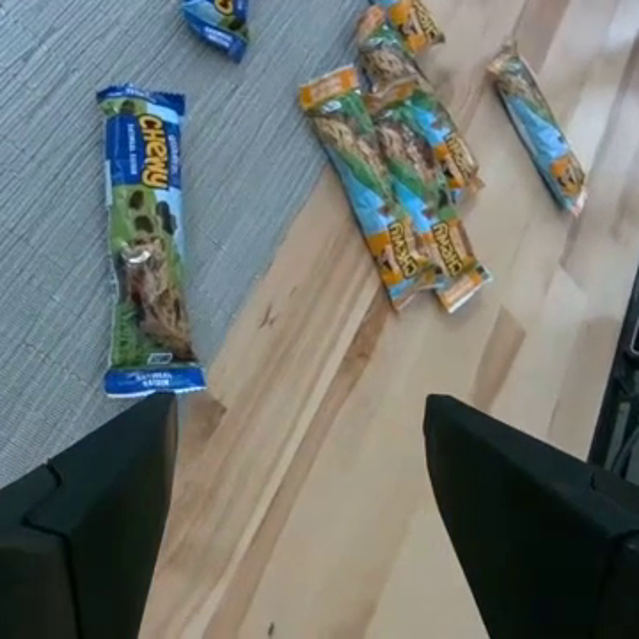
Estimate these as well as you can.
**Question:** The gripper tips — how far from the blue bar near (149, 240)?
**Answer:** ~14.4 centimeters.

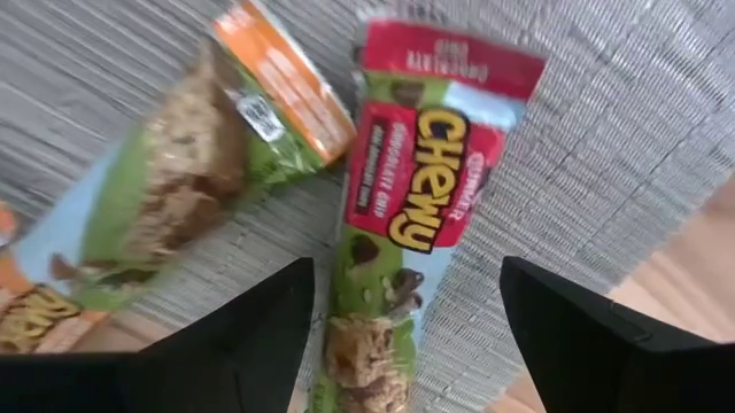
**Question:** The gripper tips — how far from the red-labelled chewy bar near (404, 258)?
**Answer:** ~1.8 centimeters.

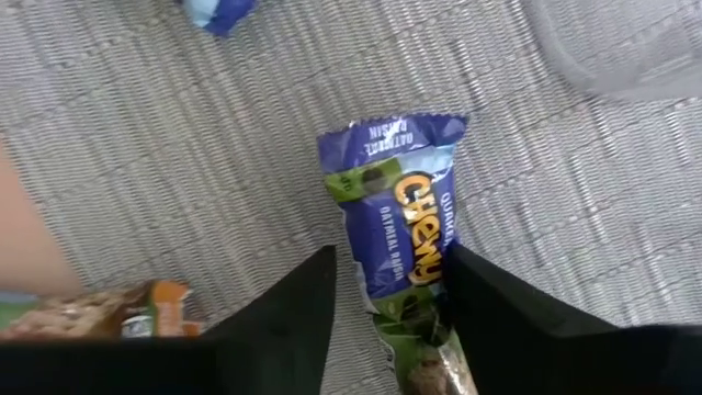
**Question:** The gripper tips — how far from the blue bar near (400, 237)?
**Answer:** ~2.4 centimeters.

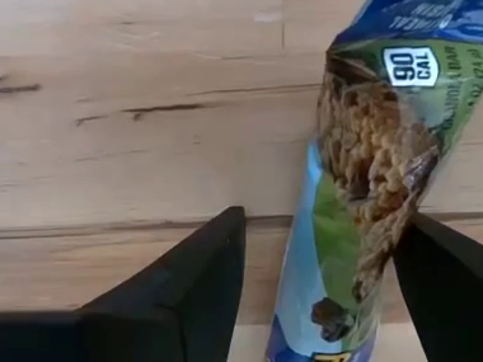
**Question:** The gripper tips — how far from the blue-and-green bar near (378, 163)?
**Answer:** ~3.8 centimeters.

